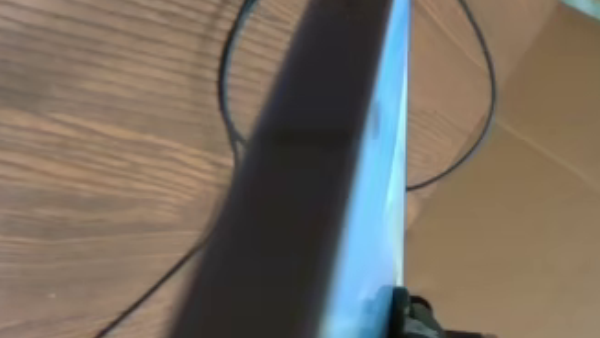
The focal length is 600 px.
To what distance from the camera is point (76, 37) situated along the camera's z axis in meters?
0.346

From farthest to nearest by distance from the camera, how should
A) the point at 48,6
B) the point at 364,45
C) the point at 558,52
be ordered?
the point at 558,52 > the point at 48,6 > the point at 364,45

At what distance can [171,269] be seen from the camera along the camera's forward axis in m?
0.553

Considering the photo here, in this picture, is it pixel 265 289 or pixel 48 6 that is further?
pixel 48 6

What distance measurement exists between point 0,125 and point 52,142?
36 millimetres

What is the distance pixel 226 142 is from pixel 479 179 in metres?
0.559

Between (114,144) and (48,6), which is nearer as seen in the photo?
(48,6)

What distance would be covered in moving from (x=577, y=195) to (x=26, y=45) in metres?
0.783

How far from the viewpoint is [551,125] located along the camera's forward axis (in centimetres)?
89.5

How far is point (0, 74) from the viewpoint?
1.078ft

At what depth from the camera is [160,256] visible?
530mm

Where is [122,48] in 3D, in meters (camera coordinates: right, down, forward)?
(-0.109, -0.075, 0.374)

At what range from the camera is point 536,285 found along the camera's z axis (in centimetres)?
87.4

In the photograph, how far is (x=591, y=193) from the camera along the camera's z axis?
0.855 m

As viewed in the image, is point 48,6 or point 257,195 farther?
point 48,6

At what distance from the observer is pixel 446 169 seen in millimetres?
949

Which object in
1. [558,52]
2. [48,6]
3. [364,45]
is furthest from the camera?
[558,52]

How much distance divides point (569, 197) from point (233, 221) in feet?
2.974

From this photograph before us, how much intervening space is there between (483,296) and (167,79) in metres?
0.669

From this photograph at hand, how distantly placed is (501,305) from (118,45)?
0.726 metres

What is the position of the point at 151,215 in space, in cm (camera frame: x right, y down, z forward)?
(-11.7, 3.6, 49.0)

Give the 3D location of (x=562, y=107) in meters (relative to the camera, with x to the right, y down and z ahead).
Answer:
(0.408, -0.095, 0.891)

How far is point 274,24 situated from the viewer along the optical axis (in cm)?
45.7
